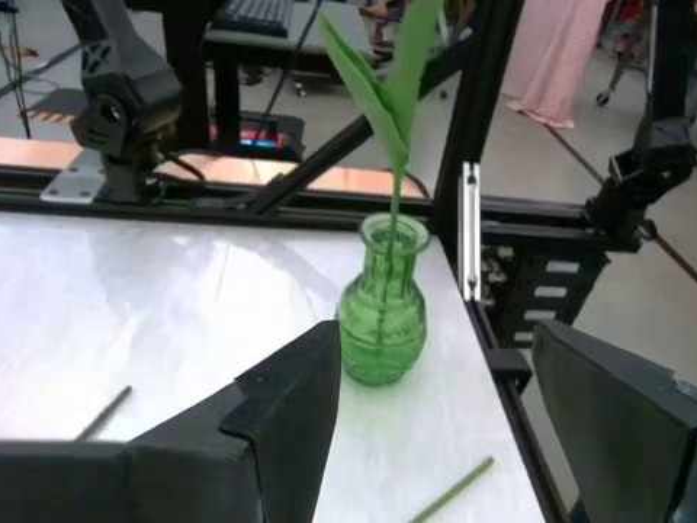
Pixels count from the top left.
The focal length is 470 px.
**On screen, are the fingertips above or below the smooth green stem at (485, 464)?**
The fingertips appear above the smooth green stem at (485, 464) in the picture.

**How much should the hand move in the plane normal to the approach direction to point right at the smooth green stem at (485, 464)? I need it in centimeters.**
About 5.8 centimeters to the right and 19.5 centimeters down.

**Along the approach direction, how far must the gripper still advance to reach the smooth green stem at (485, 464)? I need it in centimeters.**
Roughly 17.5 centimeters ahead of the tips.

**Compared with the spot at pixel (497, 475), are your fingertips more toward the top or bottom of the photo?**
The fingertips are nearer the top of the photo than the spot at pixel (497, 475).

